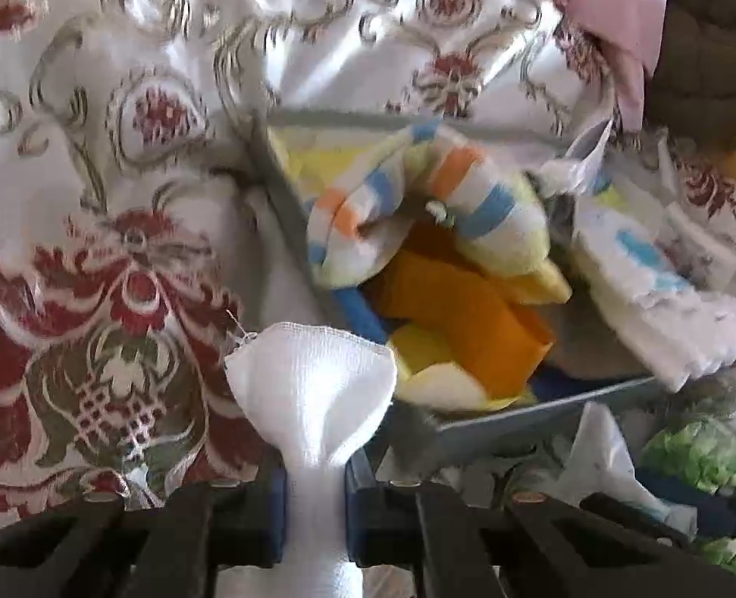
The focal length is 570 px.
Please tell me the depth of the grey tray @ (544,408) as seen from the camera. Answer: Around 20.1cm
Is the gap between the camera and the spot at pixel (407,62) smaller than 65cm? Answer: Yes
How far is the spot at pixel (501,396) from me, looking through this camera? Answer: Around 22.4cm
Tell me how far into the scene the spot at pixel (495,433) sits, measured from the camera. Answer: Around 20.7cm
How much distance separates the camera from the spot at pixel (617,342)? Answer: Around 25.2cm
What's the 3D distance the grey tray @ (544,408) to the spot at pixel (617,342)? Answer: Around 7.6cm
